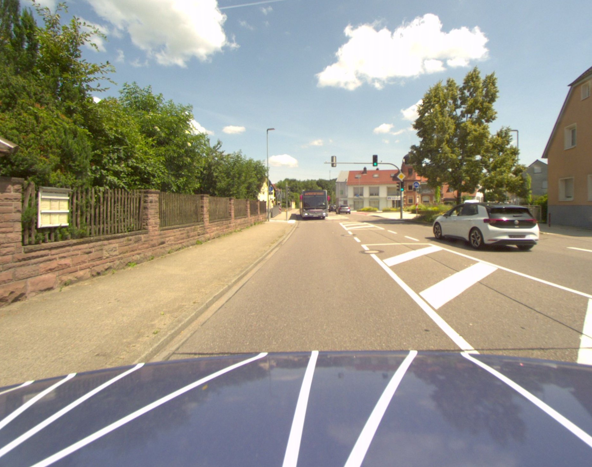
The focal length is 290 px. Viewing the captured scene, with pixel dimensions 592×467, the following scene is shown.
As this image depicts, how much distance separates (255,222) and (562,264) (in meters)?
16.6

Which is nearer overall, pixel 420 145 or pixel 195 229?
pixel 195 229

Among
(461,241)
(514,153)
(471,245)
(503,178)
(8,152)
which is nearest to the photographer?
(8,152)

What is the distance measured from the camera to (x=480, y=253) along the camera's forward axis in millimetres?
9437

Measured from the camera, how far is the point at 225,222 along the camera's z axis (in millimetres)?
13912

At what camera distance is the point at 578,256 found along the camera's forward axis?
8.68m

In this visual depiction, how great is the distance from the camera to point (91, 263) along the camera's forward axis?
611 centimetres

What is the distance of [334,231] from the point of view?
1756 cm

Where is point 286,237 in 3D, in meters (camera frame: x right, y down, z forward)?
(-0.39, 0.16, 14.41)

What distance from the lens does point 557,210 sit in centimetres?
1817

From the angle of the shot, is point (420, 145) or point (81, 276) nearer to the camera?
point (81, 276)

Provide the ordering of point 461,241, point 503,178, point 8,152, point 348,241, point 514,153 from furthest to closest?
point 514,153
point 503,178
point 348,241
point 461,241
point 8,152

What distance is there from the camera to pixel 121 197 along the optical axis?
7029 millimetres

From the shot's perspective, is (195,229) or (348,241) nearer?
(195,229)

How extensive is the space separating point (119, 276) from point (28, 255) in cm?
197

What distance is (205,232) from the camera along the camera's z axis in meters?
11.7

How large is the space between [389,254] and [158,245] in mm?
6864

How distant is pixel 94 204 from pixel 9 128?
5.98ft

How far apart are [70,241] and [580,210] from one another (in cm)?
2353

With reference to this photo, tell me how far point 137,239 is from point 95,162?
2.00 metres

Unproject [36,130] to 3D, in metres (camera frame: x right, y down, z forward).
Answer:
(-4.26, -1.73, 4.99)

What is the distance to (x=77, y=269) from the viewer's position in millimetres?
5779

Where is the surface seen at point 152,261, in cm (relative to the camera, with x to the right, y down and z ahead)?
(-377, 69, 815)
